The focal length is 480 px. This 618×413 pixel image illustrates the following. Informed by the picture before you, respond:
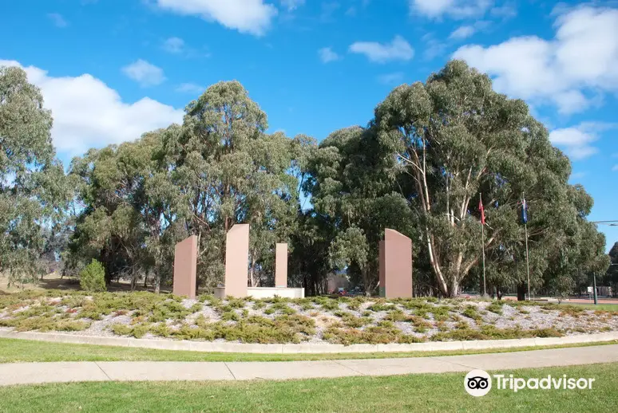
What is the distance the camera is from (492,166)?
28531mm

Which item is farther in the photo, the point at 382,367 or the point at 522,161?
the point at 522,161

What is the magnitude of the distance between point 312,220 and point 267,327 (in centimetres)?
2370

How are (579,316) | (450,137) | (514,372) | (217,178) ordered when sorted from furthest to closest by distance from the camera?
(217,178) → (450,137) → (579,316) → (514,372)

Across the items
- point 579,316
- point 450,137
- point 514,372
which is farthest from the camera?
point 450,137

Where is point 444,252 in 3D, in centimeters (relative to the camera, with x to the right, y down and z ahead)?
(879, 298, 3136)

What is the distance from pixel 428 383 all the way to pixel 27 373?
646cm

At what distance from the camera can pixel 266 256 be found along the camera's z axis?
37281 millimetres

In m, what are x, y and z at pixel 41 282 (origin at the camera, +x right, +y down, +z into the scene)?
(-26.20, 7.48, 47.34)

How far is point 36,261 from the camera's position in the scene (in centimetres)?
3059

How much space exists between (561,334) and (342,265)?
19.4 m

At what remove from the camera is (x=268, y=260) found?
37812 mm

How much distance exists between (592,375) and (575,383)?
2.86 ft

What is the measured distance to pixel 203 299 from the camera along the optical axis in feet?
58.9

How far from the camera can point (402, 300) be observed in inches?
714

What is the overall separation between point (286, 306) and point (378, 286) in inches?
910

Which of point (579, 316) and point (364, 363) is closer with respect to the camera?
point (364, 363)

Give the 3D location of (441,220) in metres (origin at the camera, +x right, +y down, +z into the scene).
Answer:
(7.99, 0.84, 29.02)

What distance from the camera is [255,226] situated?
35250mm

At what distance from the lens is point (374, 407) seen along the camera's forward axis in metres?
6.13

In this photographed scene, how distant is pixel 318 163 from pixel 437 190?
9854 millimetres

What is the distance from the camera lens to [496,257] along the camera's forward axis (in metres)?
32.0
